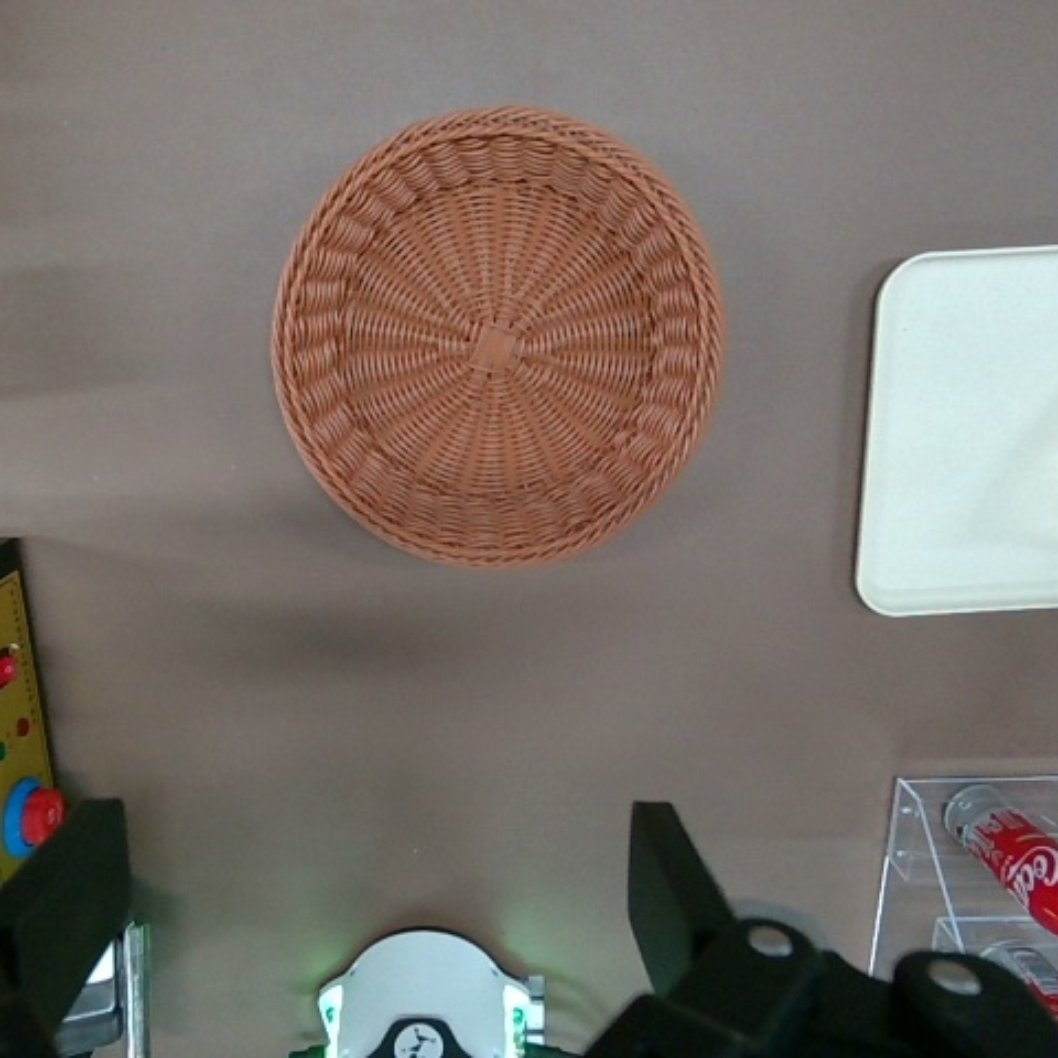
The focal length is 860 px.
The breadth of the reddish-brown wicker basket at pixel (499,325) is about 290mm.
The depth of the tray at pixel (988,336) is 603mm.
